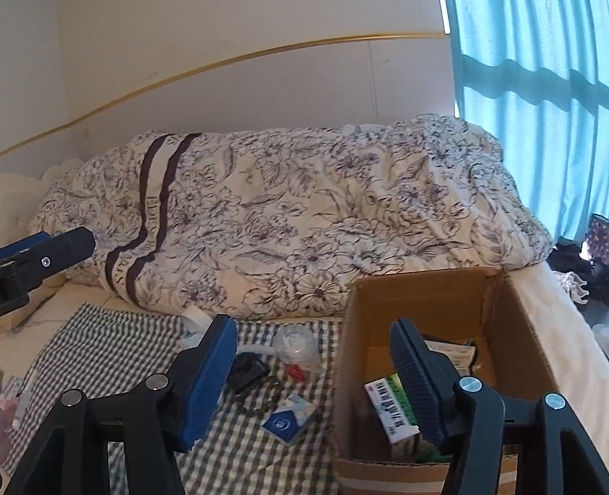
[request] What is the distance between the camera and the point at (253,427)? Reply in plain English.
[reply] The point at (253,427) sits 41.1cm from the camera.
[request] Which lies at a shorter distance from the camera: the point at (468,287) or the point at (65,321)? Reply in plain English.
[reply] For the point at (468,287) versus the point at (65,321), closer to the camera is the point at (468,287).
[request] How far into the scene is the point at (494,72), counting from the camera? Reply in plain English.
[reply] The estimated depth of the point at (494,72) from the camera is 99.3cm.
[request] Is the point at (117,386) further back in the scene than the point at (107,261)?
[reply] nope
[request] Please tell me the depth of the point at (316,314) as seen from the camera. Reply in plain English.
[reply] Measured from the camera, the point at (316,314) is 58.7cm away.
